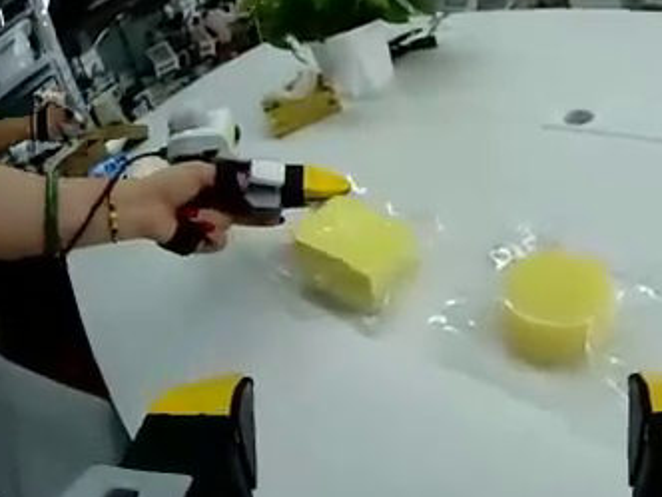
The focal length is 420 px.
From where the picture was taken, the spot at (206, 92) is about 140.0 centimetres away.
The distance separating the spot at (254, 126) and the spot at (246, 242) is roughly 42.3 centimetres.
Between the spot at (114, 36) and the spot at (361, 330), the distance is 634.3 centimetres.
The distance between the lens and the spot at (114, 36) is 493.2 centimetres.
